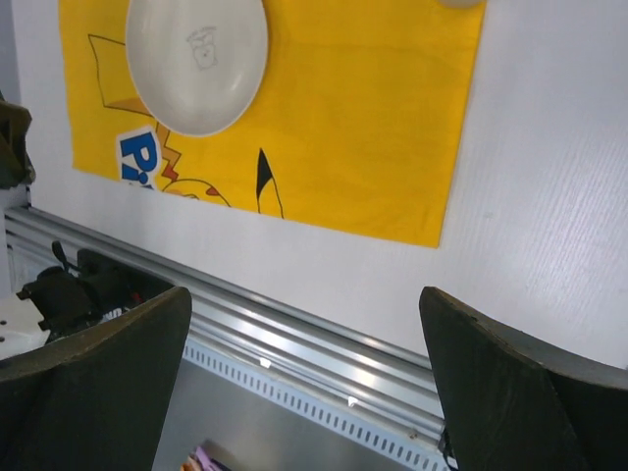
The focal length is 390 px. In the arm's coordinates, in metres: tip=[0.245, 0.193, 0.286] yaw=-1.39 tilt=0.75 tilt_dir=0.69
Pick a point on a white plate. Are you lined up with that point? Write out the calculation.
White plate: pixel (197, 53)
Going straight down, the gripper lands at: (418, 202)
Offset right in the picture ≈ -0.264 m
Offset up in the picture ≈ 0.160 m
Picture right, in the arm's axes = (cos(yaw), sin(yaw)) = (cos(-1.39), sin(-1.39)) = (0.180, -0.984)
Picture up, in the arm's axes = (-sin(yaw), cos(yaw)) = (0.984, 0.180)
Move = offset right × picture right + offset up × picture up = -0.264 × (0.180, -0.984) + 0.160 × (0.984, 0.180) = (0.110, 0.289) m
Target = tip + move = (0.245, 0.193) + (0.110, 0.289) = (0.355, 0.482) m
Distance to move = √(0.110² + 0.289²) = 0.309 m
Lined up (within 0.02 m)? 0.309 ≥ 0.02, so no
